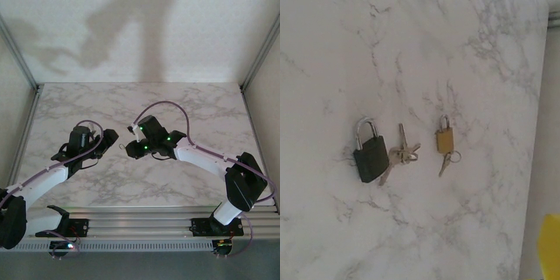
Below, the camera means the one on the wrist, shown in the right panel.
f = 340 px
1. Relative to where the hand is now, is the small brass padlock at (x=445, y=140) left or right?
Right
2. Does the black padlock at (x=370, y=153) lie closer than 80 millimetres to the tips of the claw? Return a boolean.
False
